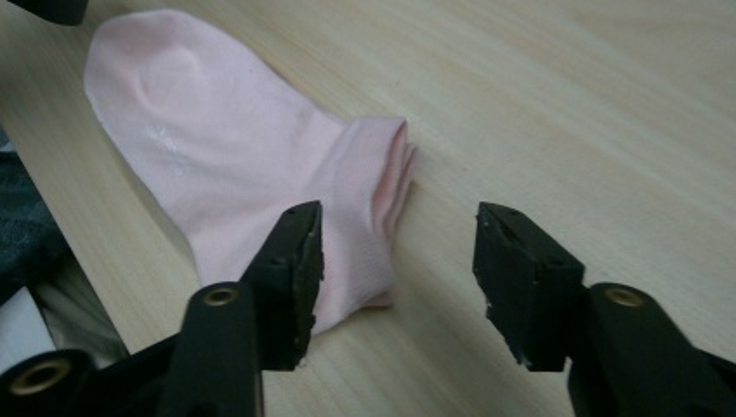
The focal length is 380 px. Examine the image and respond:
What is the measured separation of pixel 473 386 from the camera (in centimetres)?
12.7

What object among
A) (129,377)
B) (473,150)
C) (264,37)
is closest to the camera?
(129,377)

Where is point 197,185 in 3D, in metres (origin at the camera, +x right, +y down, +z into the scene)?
(-0.074, -0.011, 0.164)

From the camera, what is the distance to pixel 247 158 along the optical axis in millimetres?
167

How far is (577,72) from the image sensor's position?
16.2cm

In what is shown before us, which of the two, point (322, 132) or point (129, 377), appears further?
point (322, 132)

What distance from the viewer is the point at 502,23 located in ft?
0.586

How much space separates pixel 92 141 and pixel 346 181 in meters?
0.151

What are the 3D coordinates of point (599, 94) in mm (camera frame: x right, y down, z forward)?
(98, -48, 157)

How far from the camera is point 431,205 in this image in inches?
6.02

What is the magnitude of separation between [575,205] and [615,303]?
0.283ft

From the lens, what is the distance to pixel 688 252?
130 mm

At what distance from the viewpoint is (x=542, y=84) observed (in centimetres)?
16.3

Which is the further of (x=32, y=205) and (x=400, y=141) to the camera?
(x=32, y=205)

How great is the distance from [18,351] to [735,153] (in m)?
0.353

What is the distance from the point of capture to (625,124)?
15.0 centimetres

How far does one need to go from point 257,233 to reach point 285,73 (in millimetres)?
89

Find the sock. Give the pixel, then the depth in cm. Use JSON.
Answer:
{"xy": [226, 148], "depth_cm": 17.0}
